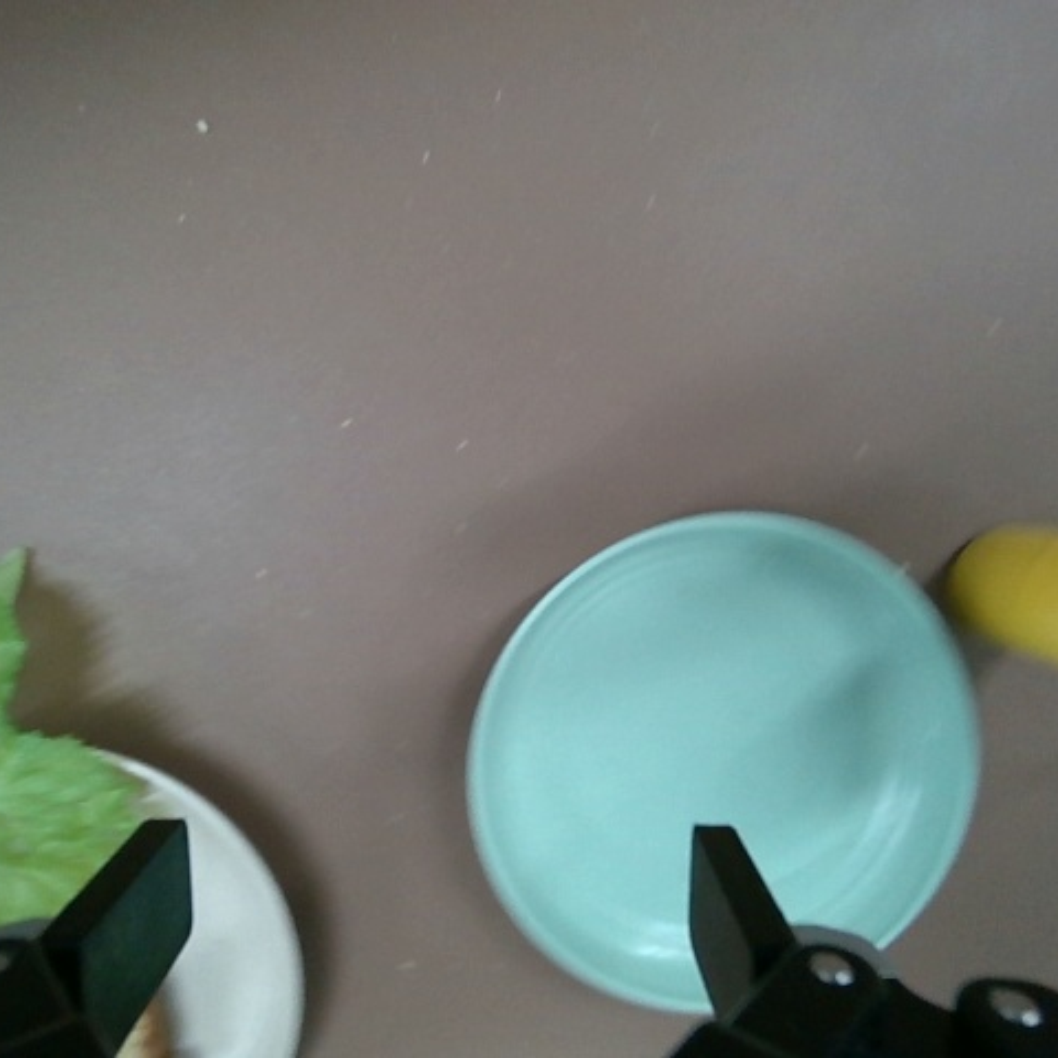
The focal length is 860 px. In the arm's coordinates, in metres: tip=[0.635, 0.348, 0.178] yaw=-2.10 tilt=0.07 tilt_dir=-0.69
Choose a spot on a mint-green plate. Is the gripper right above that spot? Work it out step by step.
Mint-green plate: at (721, 748)
Going straight down, the gripper lands at: (470, 657)
Error right in the picture ≈ 0.103 m
Error up in the picture ≈ -0.039 m
Picture right, in the arm's axes = (cos(yaw), sin(yaw)) = (cos(-2.10), sin(-2.10)) = (-0.505, -0.863)
Picture up, in the arm's axes = (-sin(yaw), cos(yaw)) = (0.863, -0.505)
Move = error right × picture right + error up × picture up = 0.103 × (-0.505, -0.863) + (-0.039) × (0.863, -0.505) = (-0.086, -0.069) m
New position = tip + move = (0.635, 0.348) + (-0.086, -0.069) = (0.549, 0.279) m
Distance to move = √((-0.086)² + (-0.069)²) = 0.110 m
Lined up (within 0.02 m)? 0.110 ≥ 0.02, so no
